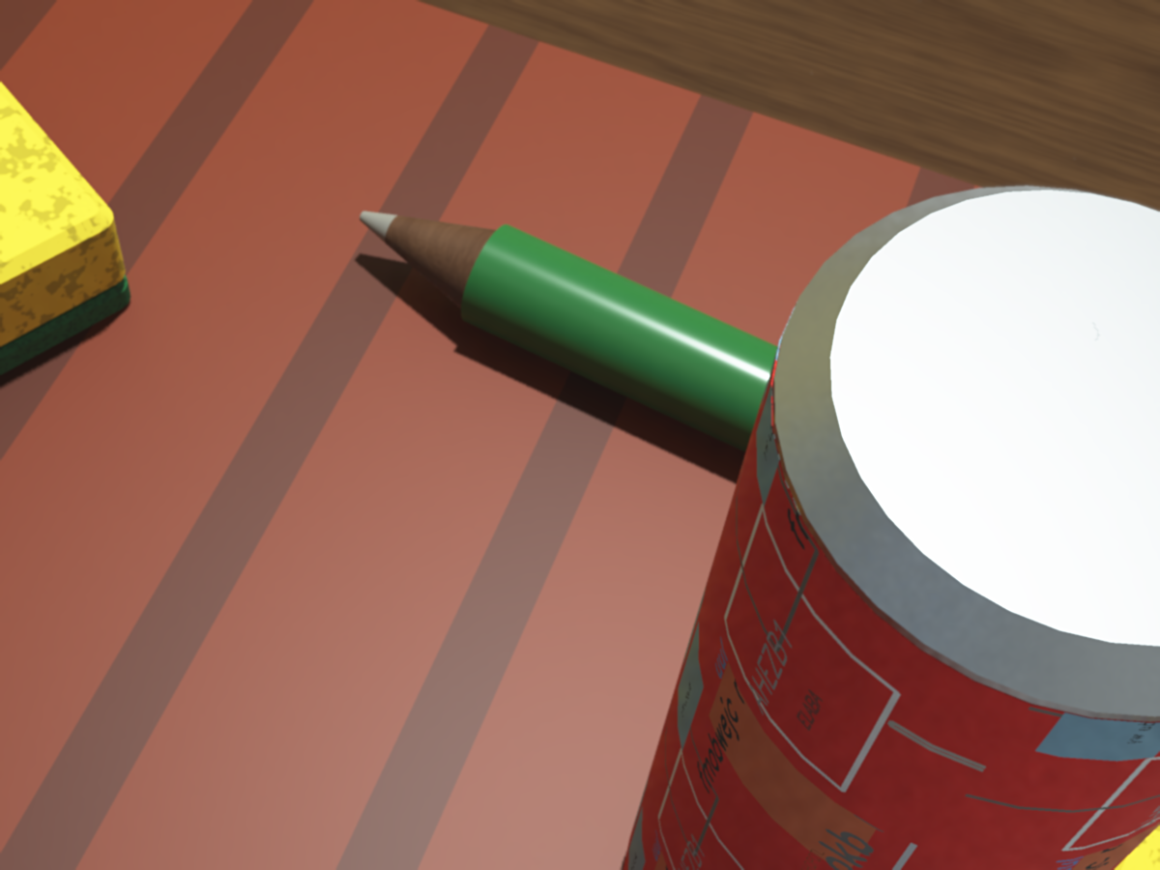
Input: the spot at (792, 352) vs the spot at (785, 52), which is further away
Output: the spot at (785, 52)
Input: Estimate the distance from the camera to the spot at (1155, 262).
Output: 15.1 cm
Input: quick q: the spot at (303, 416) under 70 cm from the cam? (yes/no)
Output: yes
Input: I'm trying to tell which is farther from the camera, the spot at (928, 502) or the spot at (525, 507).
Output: the spot at (525, 507)
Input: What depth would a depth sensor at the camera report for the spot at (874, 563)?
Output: 13.5 cm
